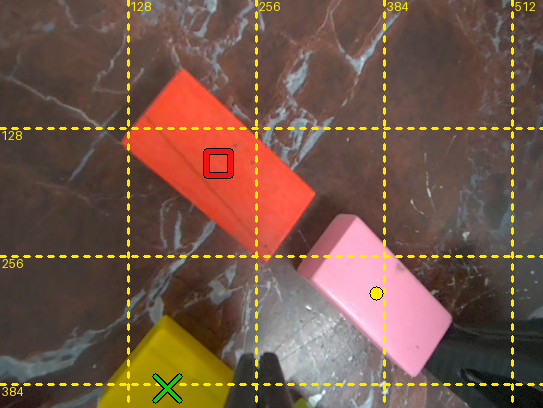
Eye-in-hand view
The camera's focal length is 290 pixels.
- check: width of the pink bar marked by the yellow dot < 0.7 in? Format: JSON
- {"value": false}
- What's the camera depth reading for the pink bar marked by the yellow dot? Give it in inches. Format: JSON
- {"value_in": 4.3}
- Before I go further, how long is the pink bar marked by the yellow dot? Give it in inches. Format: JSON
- {"value_in": 2.5}
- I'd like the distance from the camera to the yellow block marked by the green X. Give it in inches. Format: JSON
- {"value_in": 3.7}
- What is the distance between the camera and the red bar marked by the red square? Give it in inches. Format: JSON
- {"value_in": 3.7}
